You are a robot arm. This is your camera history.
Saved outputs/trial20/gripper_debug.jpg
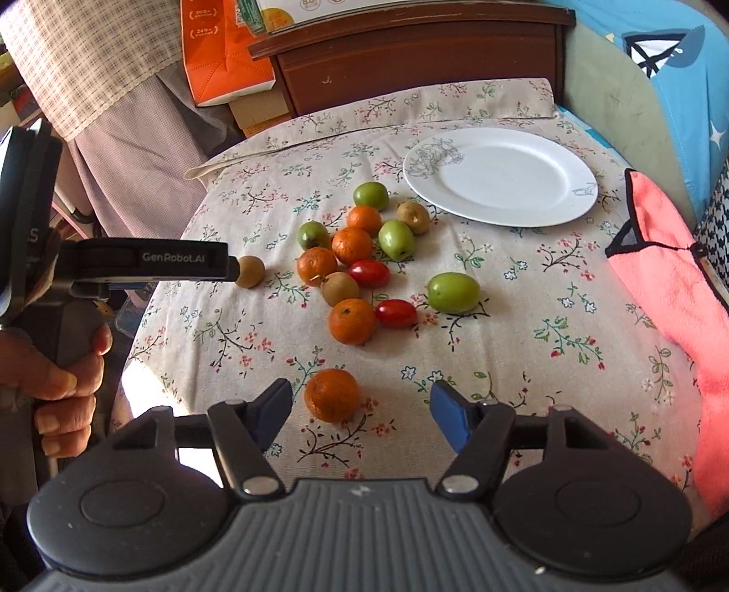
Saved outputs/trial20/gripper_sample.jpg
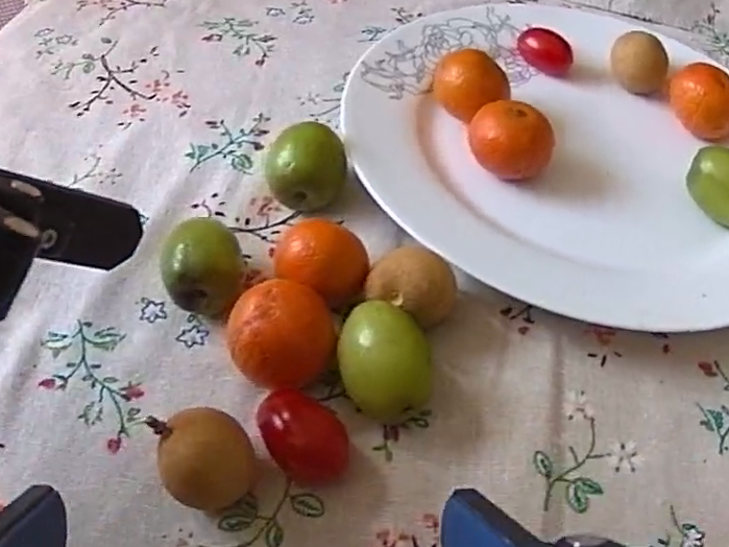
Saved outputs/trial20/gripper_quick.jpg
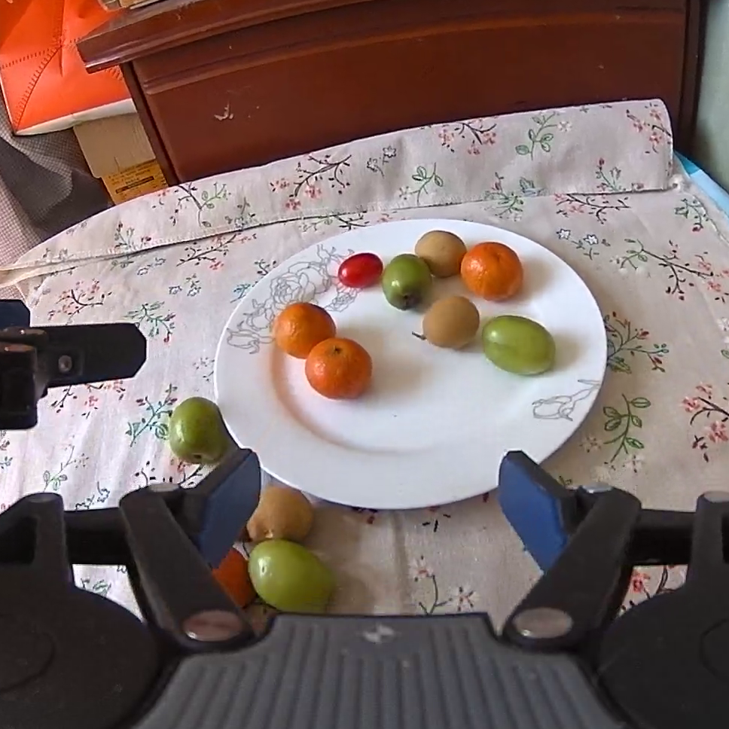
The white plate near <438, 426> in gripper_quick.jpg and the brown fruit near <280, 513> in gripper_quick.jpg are 8.4 cm apart.
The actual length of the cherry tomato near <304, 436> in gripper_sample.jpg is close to 3.0 cm.
